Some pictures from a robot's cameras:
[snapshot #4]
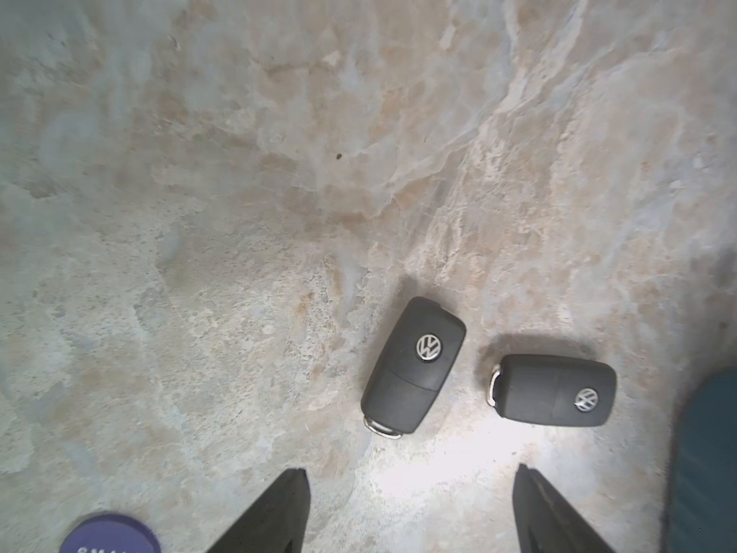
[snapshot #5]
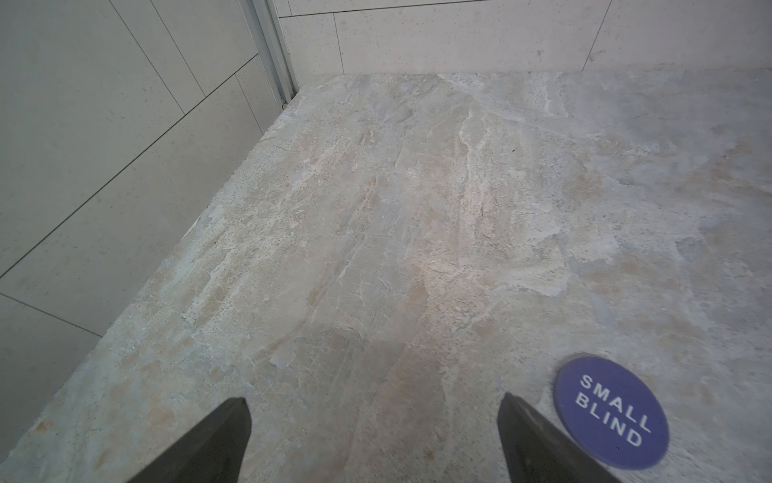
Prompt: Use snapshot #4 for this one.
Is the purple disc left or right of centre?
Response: left

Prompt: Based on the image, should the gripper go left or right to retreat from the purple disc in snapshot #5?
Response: left

